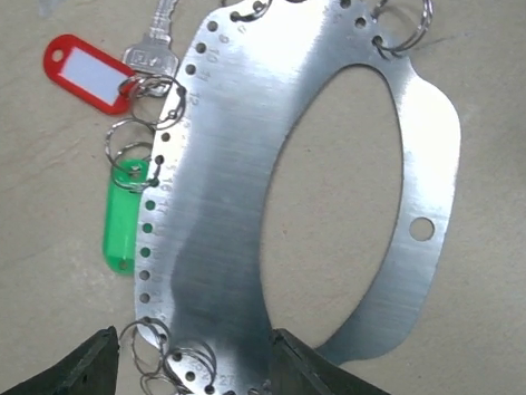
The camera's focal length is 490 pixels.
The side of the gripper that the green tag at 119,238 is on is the left.
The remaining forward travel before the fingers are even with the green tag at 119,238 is 0.07 m.
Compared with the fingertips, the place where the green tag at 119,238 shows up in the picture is higher.
